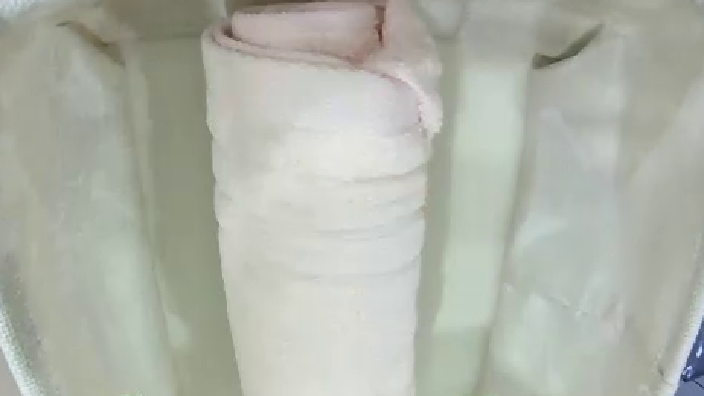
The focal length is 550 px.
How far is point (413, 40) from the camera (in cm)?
16.3
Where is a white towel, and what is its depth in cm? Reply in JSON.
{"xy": [323, 105], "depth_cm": 15.6}
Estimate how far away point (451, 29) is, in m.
0.207
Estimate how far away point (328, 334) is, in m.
0.201
